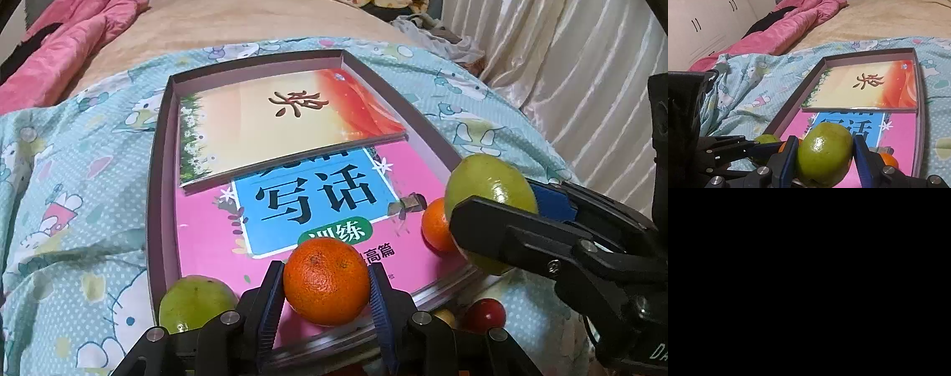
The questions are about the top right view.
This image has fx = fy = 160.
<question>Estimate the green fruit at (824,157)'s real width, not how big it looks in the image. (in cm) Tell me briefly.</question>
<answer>Close to 3.6 cm.</answer>
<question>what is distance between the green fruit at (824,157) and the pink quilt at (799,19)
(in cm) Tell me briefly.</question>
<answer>86.4 cm</answer>
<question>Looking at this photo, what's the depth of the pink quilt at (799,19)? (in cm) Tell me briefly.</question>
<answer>Its depth is about 80.5 cm.</answer>
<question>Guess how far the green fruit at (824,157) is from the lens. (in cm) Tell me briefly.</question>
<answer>That's 9.4 cm.</answer>
